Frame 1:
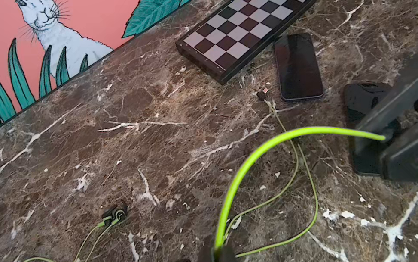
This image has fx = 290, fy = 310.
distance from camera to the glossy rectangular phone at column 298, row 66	50.9 cm.
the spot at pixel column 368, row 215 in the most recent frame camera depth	37.2 cm.
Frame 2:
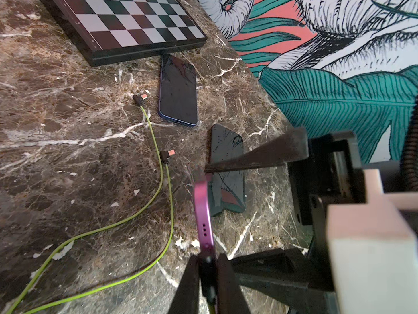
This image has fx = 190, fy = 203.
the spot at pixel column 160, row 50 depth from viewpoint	36.4 cm.
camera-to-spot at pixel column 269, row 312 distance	26.6 cm.
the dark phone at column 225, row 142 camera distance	35.9 cm.
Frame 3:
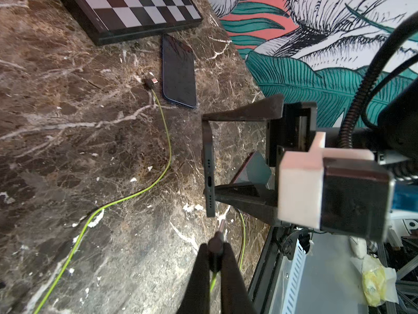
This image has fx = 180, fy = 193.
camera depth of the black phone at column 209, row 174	13.3 cm.
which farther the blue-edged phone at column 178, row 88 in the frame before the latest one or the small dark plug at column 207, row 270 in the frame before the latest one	The blue-edged phone.
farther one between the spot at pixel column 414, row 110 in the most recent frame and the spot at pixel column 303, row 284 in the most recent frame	The spot at pixel column 303, row 284 in the most recent frame.
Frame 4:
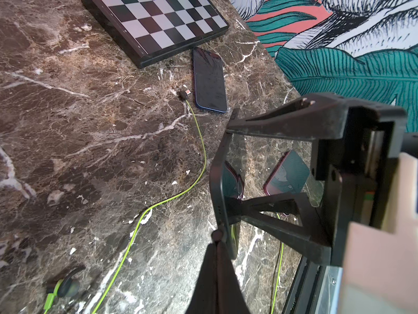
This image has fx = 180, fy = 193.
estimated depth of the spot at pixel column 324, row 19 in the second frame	47.7 cm.
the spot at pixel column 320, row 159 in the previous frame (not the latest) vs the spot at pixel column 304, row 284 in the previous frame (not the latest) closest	The spot at pixel column 320, row 159 in the previous frame (not the latest).
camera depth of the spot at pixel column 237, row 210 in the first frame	41.3 cm.
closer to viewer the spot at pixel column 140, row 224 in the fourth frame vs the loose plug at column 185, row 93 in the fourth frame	The spot at pixel column 140, row 224 in the fourth frame.
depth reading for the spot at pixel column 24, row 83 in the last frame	22.9 cm.
